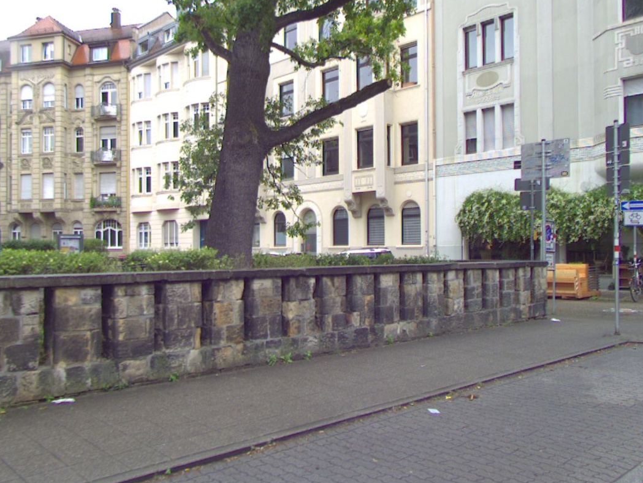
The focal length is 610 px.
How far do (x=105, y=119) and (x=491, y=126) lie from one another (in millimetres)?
33035

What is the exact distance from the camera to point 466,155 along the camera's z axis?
2744 cm

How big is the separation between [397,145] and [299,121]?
57.0 feet

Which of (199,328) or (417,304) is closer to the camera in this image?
(199,328)

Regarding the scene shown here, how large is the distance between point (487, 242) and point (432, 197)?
4645 millimetres

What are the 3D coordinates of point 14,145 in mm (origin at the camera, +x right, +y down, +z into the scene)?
(-25635, -7684, 48225)

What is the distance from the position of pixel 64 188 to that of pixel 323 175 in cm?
2640

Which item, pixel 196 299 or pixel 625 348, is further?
pixel 625 348

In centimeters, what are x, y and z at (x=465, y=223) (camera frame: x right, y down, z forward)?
(596, -73, 2638)

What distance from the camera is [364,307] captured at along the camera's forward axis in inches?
336

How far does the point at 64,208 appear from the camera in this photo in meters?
48.1

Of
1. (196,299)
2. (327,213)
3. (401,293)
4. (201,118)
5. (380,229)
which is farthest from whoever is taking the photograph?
(327,213)

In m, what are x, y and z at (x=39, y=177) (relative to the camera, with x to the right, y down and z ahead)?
(-23.24, -5.07, 47.91)

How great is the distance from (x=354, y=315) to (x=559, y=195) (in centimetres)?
1800

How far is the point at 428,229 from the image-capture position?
2865cm

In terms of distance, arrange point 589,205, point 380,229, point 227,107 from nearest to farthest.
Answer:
point 227,107, point 589,205, point 380,229

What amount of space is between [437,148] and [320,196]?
747cm

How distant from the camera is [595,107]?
23.8 metres

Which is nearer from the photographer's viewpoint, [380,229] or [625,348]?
[625,348]

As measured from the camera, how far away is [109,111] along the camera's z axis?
159ft

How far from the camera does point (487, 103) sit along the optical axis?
27395mm

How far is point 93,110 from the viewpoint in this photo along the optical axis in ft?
159

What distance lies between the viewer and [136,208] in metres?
45.7
